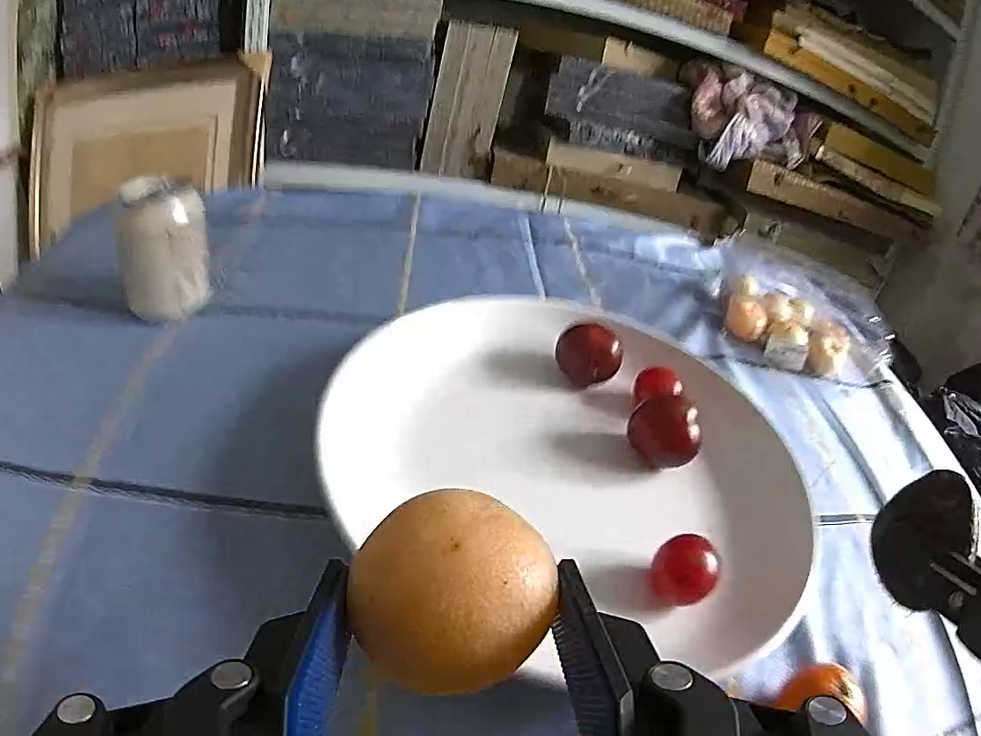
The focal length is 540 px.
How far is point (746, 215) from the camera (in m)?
1.13
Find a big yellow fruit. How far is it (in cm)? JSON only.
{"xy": [453, 585], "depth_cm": 9.8}
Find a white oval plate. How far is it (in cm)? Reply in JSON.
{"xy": [453, 395], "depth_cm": 30.0}
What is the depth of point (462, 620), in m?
0.10
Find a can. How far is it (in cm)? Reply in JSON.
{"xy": [160, 220], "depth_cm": 28.4}
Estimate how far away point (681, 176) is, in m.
1.19
